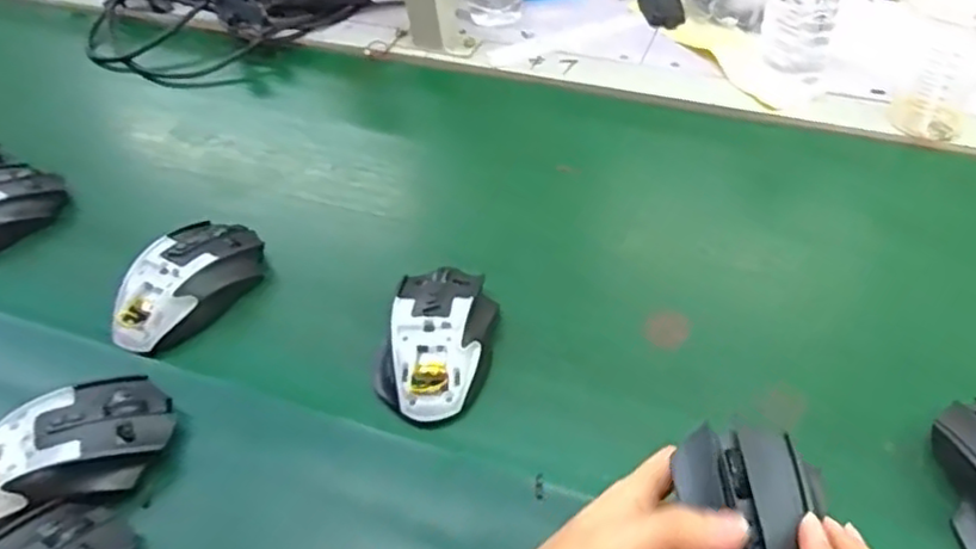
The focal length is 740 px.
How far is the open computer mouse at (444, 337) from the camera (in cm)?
50.3
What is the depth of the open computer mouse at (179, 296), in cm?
54.4
